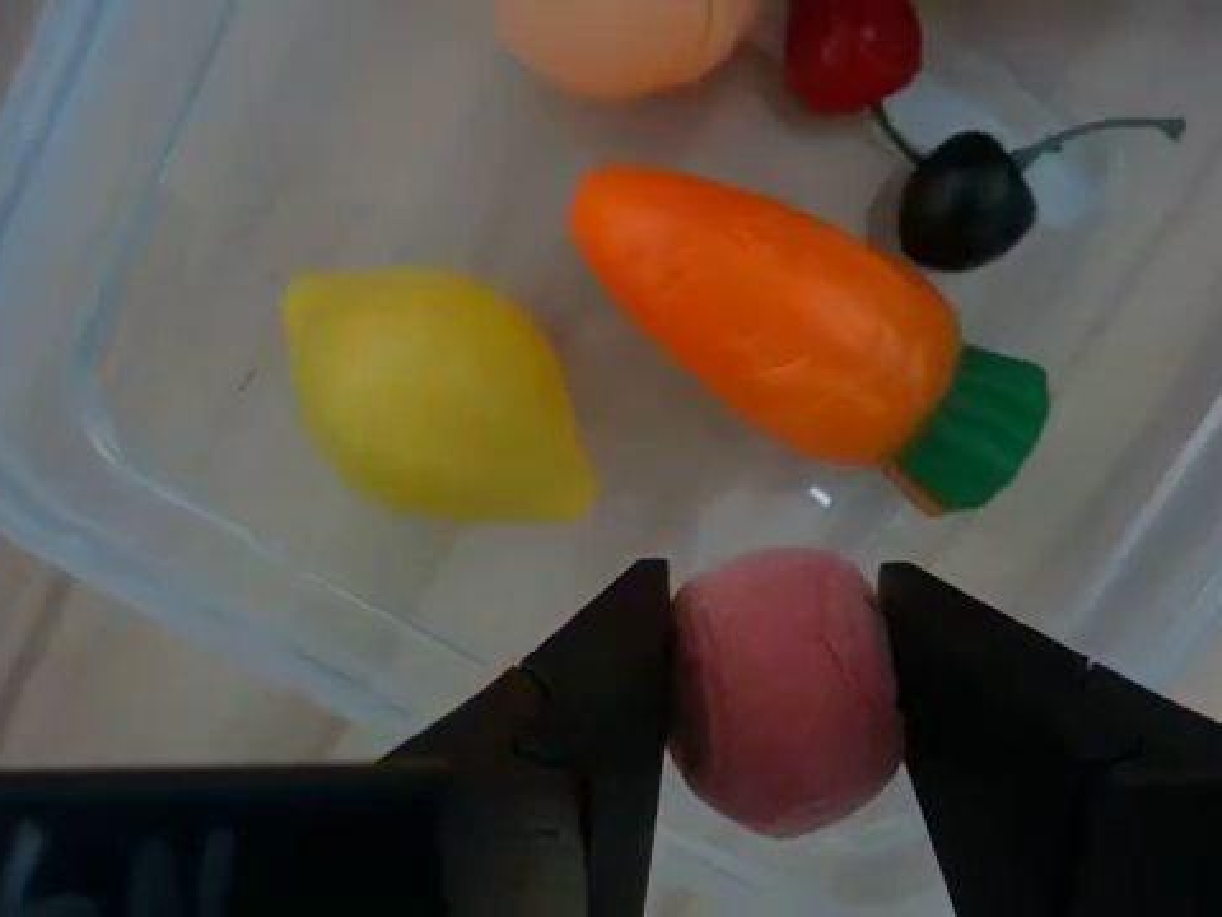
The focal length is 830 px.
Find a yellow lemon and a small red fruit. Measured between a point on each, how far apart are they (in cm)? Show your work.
Yellow lemon: pixel (436, 393), depth ~ 12.8 cm
Small red fruit: pixel (856, 47), depth ~ 13.9 cm
Gap across the image ~ 9.0 cm
Depth gap = 13.9 - 12.8 = 1.1 cm
Total distance = sqrt(gap across the image**2 + depth gap**2) = sqrt(9.0**2 + 1.1**2) = 9.1 cm
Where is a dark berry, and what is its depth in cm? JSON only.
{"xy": [971, 205], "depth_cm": 14.1}
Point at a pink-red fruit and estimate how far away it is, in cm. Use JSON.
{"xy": [780, 689], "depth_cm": 8.8}
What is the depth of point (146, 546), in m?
0.17
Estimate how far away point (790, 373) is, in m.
0.13
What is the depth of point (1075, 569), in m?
0.18
